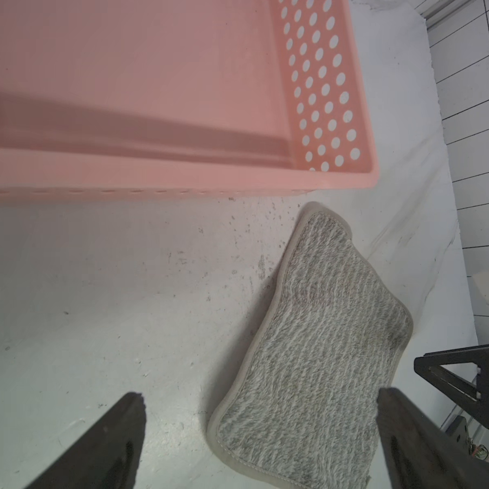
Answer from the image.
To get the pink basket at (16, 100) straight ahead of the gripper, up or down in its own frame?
up

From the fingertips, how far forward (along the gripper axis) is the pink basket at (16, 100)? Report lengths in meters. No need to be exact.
0.10 meters

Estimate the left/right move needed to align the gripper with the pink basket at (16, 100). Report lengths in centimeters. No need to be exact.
12 centimeters left

